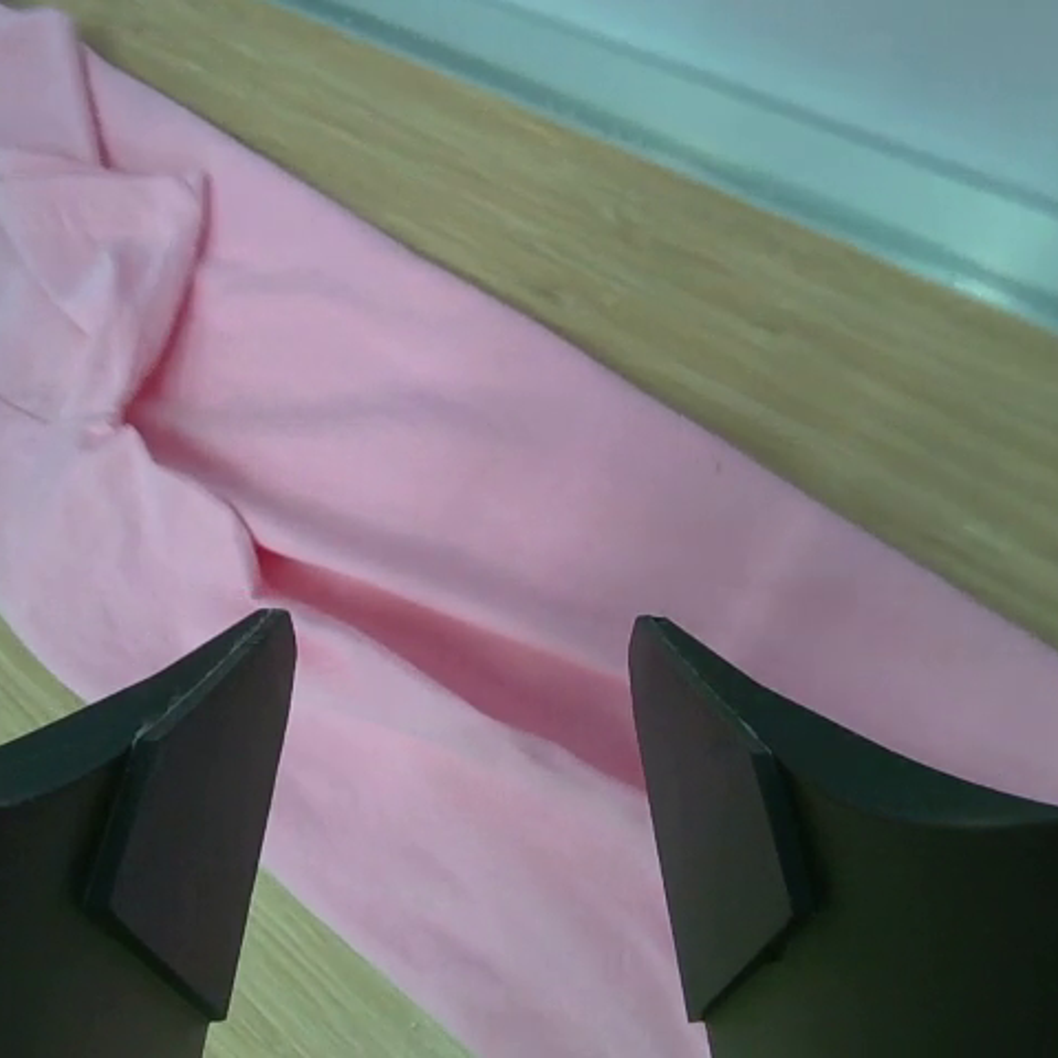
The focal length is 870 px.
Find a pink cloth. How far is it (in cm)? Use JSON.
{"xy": [177, 402], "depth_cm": 32.5}
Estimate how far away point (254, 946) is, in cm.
28.3
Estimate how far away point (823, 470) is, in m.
0.241
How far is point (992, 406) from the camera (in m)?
0.228
